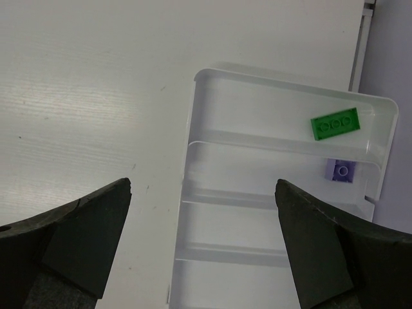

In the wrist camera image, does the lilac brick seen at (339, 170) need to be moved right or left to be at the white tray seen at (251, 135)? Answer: left
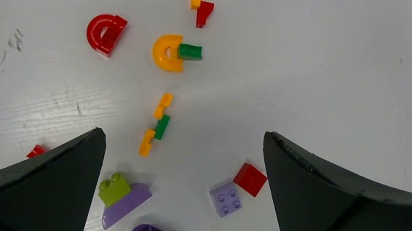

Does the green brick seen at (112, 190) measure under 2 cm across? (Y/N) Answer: N
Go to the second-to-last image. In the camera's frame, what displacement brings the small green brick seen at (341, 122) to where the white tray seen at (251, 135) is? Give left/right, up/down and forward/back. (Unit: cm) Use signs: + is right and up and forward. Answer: [-12.6, -1.8, +0.4]
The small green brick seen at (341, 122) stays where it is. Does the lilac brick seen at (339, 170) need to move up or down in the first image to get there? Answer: up
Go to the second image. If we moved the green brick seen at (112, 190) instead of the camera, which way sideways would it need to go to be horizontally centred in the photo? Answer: right
